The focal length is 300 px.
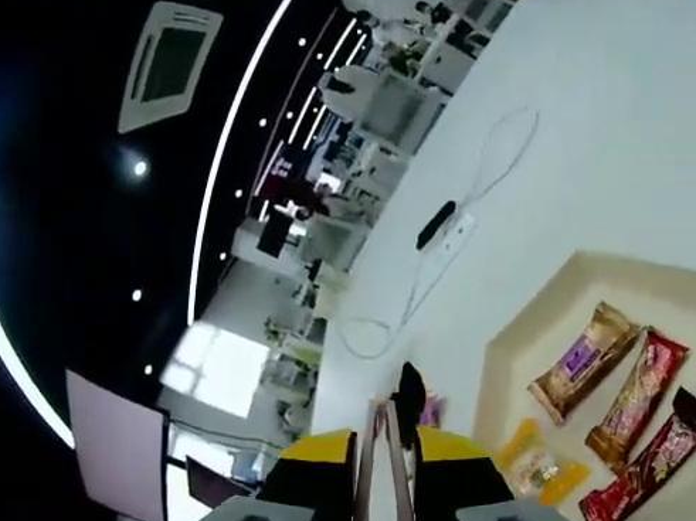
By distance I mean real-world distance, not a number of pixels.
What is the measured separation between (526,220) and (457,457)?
122 mm

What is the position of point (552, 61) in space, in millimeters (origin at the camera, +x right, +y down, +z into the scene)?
(156, -170, 162)

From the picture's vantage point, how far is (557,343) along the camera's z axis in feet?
0.31

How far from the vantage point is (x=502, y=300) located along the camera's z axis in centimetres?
13.1

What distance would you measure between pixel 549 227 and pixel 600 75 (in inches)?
5.28

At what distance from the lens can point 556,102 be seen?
0.476 ft

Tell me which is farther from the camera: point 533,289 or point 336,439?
point 533,289

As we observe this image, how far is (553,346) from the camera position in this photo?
0.10m

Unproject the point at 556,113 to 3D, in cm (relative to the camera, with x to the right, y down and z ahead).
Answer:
(12.9, -10.0, 14.2)

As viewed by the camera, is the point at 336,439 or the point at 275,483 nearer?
the point at 275,483

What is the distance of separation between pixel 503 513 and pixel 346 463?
50 mm

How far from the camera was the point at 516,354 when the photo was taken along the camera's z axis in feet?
0.36

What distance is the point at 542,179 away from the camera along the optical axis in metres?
0.14

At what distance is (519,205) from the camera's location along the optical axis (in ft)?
0.48

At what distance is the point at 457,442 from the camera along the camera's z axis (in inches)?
3.17

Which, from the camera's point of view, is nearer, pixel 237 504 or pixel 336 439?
pixel 237 504

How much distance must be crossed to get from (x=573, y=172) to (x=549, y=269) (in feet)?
0.19
